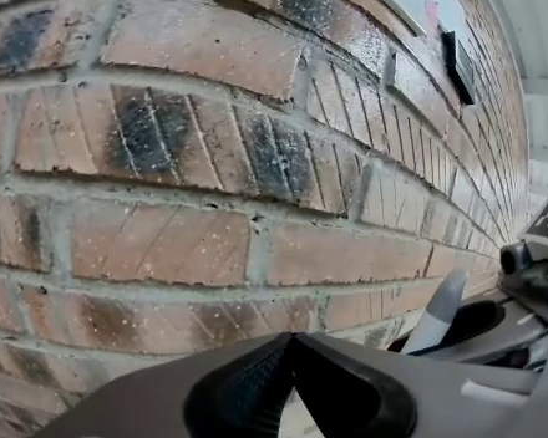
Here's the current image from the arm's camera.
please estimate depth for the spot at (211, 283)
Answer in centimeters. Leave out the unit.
11.4

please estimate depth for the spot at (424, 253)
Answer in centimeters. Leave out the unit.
20.4

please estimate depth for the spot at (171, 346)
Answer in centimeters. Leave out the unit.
11.1

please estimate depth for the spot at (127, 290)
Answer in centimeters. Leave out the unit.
9.7

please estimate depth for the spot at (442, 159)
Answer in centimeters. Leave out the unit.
18.1

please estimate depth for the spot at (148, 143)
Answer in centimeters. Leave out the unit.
8.9

